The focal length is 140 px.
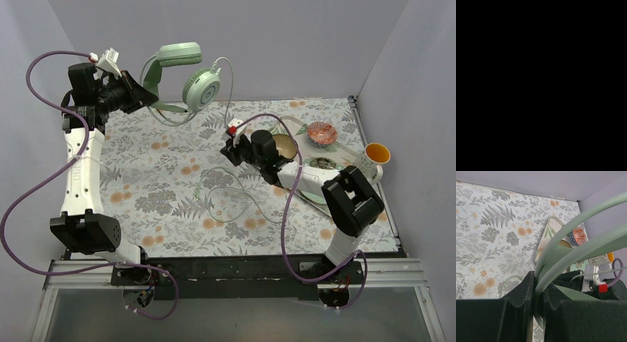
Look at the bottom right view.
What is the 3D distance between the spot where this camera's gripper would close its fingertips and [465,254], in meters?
0.383

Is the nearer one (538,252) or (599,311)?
(599,311)

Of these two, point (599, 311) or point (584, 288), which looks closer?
point (599, 311)

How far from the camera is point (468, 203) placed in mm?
486

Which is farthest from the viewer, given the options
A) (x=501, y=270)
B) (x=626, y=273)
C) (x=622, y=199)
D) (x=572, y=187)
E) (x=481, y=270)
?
(x=626, y=273)

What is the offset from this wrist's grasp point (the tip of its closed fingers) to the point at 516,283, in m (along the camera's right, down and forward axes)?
(-0.092, 0.087, 0.388)

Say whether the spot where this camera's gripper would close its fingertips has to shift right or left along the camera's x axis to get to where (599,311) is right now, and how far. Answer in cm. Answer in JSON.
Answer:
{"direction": "right", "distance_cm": 1.7}

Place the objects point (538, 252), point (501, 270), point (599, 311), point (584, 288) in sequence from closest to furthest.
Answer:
point (599, 311) → point (584, 288) → point (501, 270) → point (538, 252)

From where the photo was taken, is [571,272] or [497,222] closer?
[571,272]

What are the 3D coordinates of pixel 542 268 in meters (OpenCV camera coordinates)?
(0.000, 0.010, 0.119)

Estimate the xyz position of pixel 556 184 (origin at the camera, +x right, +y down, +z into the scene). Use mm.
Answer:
(77, -356, 693)

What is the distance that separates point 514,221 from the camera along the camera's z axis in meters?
0.593

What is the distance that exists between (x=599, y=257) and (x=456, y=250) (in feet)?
2.334

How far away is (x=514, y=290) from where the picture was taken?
0.092 m

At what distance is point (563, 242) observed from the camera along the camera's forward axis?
0.658 meters

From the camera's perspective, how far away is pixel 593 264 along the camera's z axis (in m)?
0.857

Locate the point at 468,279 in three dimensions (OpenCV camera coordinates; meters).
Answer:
(-0.231, 0.074, 0.435)

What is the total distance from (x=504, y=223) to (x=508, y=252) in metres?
0.119

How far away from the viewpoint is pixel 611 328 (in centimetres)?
3.0

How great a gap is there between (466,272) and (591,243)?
0.445 meters

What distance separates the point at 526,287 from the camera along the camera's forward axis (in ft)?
0.323

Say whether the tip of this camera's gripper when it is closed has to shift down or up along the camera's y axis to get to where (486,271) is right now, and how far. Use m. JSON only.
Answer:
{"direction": "down", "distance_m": 0.033}

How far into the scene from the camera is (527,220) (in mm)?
636

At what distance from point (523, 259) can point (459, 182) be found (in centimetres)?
35.9

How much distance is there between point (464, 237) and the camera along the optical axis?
0.453m

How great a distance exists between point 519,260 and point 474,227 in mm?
205

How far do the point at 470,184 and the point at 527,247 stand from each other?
12.61 inches
